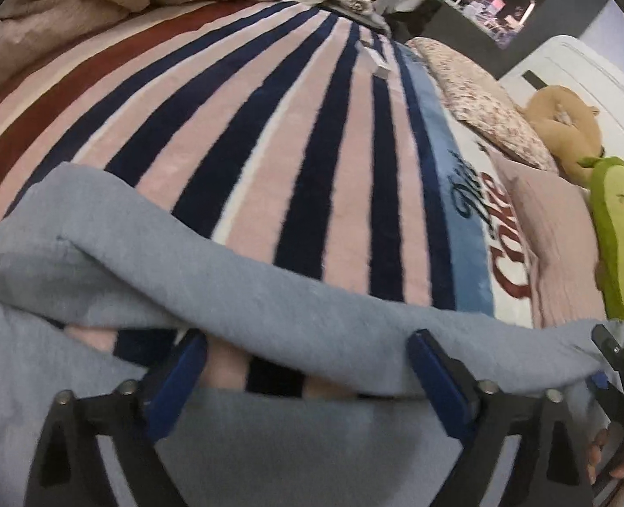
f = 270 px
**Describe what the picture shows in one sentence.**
Black and blue gripper jaws are holding a piece of grey fabric over a bed with a striped blanket, with pillows and plush toys along the right side.

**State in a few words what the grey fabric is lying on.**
the striped blanket

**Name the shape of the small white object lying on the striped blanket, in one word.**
rectangular

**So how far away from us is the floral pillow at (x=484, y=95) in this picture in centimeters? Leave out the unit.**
43.3

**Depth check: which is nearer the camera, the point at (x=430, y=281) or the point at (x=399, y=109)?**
point at (x=430, y=281)

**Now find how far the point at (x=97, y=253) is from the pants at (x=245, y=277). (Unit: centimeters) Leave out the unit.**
7.4

